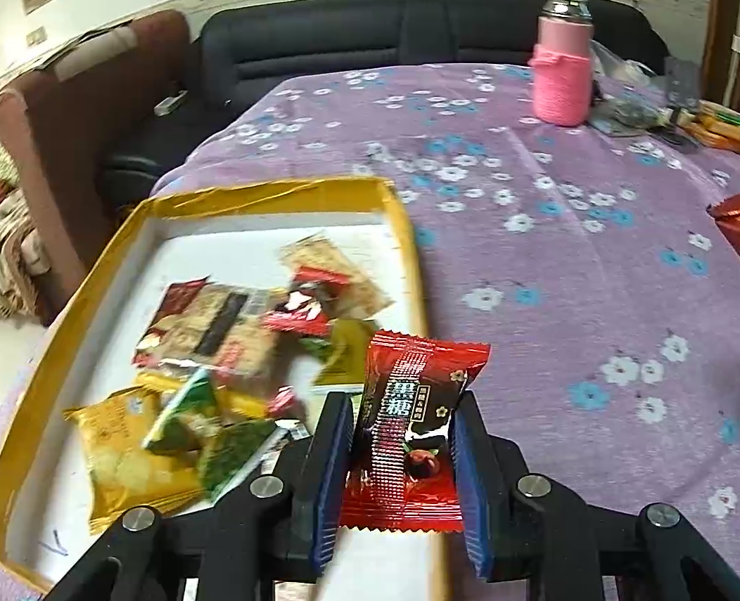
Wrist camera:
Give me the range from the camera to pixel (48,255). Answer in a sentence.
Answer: Pixel (48,255) sits 1.214 metres from the camera.
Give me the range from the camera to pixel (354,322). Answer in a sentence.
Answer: Pixel (354,322) sits 0.240 metres from the camera.
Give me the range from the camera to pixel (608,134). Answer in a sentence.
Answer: Pixel (608,134) sits 0.476 metres from the camera.
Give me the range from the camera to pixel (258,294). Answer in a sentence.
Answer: Pixel (258,294) sits 0.275 metres from the camera.
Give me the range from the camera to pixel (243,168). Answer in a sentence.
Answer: Pixel (243,168) sits 0.416 metres from the camera.
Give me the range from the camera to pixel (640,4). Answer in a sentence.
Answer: Pixel (640,4) sits 1.236 metres from the camera.
